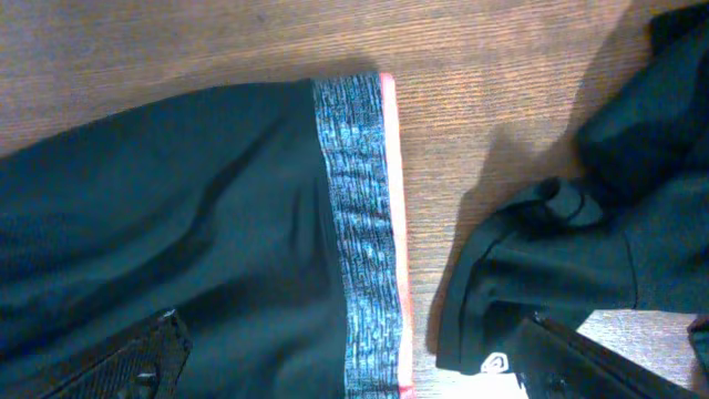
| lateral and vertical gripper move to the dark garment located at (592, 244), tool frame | Right: 12.3 centimetres, then down: 2.6 centimetres. |
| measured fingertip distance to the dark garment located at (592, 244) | 15.3 centimetres. |
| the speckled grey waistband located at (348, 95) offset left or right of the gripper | Left: 0.3 centimetres. |
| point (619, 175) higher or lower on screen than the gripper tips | Higher. |
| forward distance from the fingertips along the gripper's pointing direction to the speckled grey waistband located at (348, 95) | 14.5 centimetres. |
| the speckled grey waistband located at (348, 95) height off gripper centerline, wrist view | Up: 3.8 centimetres. |
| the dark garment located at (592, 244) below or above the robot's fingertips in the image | Above. |
